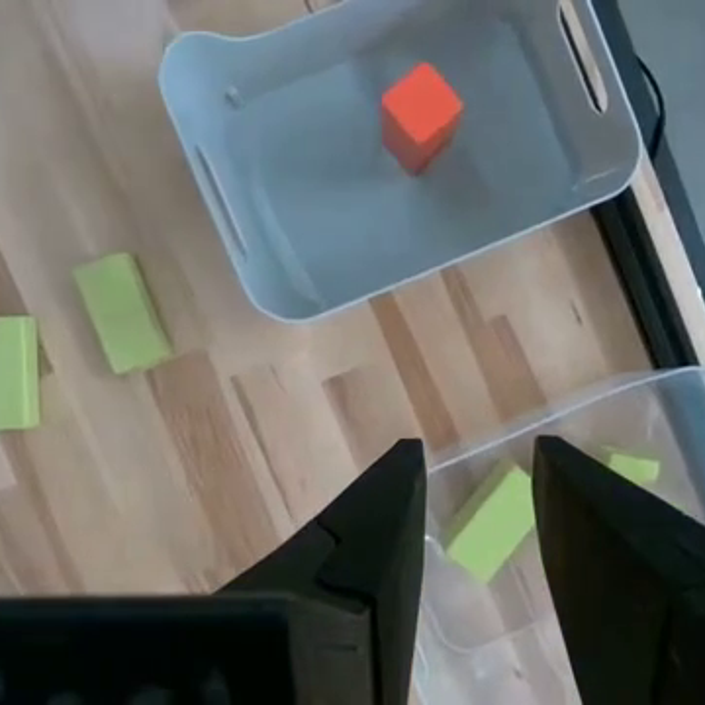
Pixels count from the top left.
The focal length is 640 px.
Tell me how long the green block seen at (110, 282) is, end to end. Measure in cm.
6.5
Any idea how wide the green block seen at (110, 282) is in cm?
3.3
Find the depth of the green block seen at (110, 282). Measure in cm.
35.0
From where this photo was taken, how far away is the lime green bar seen at (494, 521) in cm?
34.9
